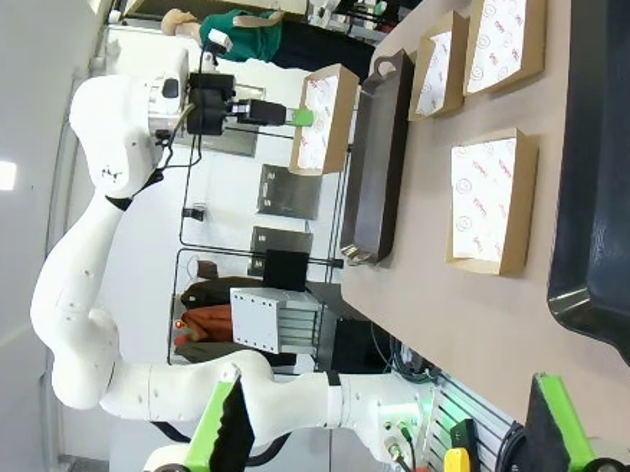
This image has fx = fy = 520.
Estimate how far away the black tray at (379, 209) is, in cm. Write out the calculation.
True size ≈ 41.8 cm
Edge pixels: (363, 262), (390, 57)
Apparent size = √((390 - 363)² + (262 - 57)²) = 207 px
Distance = focal length × true size / apparent size = 520 × 41.8 / 207 = 105.0 cm
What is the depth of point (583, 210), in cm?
40.1
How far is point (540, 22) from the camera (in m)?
0.49
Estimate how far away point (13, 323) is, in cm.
297.9
